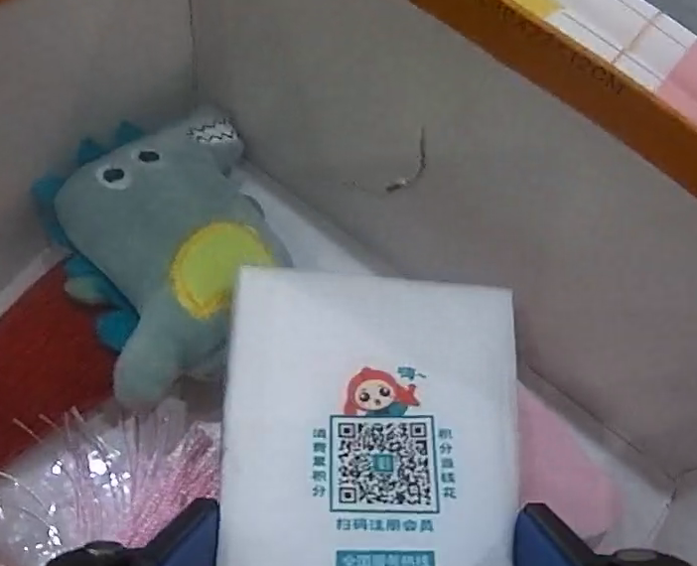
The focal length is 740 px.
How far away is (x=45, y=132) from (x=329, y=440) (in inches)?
4.79

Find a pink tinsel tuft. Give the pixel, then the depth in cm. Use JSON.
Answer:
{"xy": [128, 467], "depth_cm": 19.8}

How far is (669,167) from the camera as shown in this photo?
14.3 centimetres

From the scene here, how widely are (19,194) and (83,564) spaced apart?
142mm

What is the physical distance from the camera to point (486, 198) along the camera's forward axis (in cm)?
18.2

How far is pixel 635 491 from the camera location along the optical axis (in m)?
0.207

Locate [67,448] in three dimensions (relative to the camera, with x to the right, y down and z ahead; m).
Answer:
(-0.079, 0.045, 0.196)

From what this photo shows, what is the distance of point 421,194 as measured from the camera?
19.7 cm

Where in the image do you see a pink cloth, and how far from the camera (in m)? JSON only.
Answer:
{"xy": [570, 477], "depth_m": 0.208}

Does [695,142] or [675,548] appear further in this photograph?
[675,548]

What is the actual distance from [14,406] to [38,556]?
42mm

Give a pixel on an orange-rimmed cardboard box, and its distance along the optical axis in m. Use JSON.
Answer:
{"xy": [595, 99], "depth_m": 0.145}

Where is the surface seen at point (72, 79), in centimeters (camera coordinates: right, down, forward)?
(-7.4, -5.6, 18.7)

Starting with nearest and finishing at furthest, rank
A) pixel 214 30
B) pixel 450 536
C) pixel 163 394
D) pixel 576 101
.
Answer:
1. pixel 450 536
2. pixel 576 101
3. pixel 163 394
4. pixel 214 30

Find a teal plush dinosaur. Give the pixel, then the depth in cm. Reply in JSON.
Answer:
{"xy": [168, 258], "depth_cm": 18.9}

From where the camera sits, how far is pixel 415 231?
209mm

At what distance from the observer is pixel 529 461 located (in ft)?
0.687

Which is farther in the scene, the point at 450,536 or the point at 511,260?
the point at 511,260

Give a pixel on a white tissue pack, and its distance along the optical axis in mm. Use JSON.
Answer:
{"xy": [376, 487], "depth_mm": 129}

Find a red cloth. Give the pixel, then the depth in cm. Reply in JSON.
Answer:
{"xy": [19, 367], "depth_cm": 19.2}

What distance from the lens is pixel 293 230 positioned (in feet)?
0.778

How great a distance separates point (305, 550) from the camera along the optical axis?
0.123 metres

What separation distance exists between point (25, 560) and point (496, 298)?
142mm
